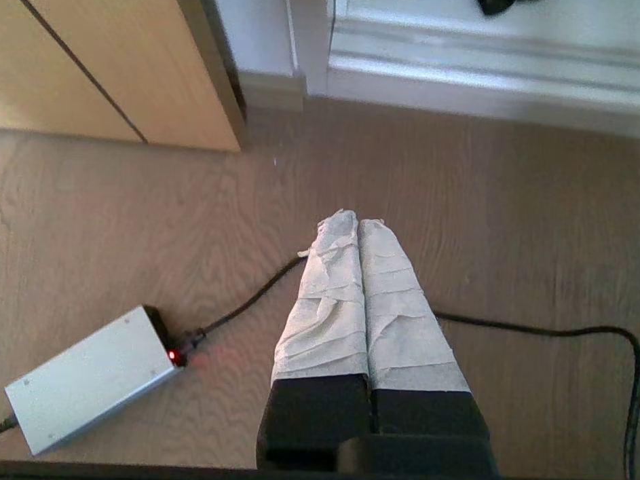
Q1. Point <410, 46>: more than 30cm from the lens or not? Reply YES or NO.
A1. YES

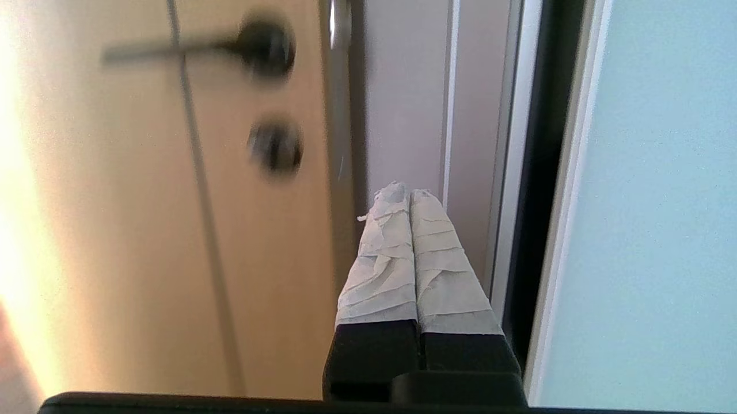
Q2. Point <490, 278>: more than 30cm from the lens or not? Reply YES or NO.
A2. YES

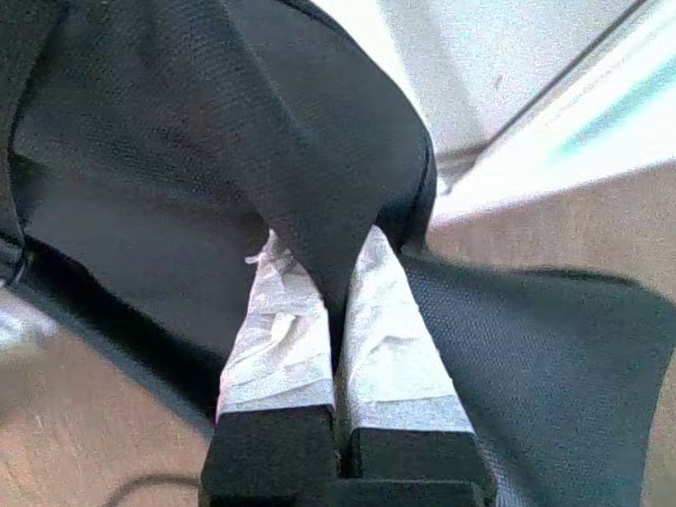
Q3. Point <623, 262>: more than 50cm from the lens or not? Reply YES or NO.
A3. YES

